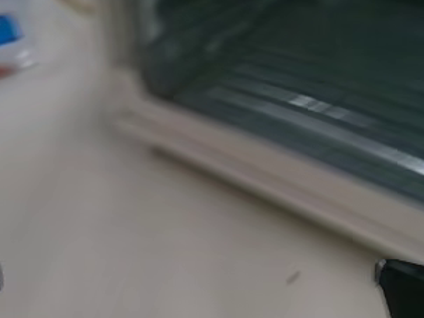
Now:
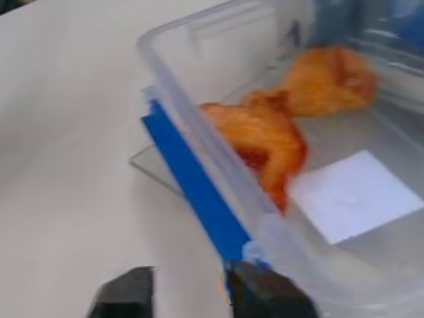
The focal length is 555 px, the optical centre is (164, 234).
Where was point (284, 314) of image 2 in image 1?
on the gripper
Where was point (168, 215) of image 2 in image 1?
out of view
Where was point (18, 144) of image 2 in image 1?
out of view
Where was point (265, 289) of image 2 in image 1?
on the gripper
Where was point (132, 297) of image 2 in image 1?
on the gripper
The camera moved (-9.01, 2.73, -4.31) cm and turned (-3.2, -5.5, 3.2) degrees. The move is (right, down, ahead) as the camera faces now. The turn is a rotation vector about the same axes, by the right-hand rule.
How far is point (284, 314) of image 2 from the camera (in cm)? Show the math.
In image 1: it moves with the camera, so can't triangulate
Depth by eye ~ 7.4 cm
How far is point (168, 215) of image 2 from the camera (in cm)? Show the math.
In image 1: out of view, so can't triangulate
Depth by eye ~ 32.6 cm
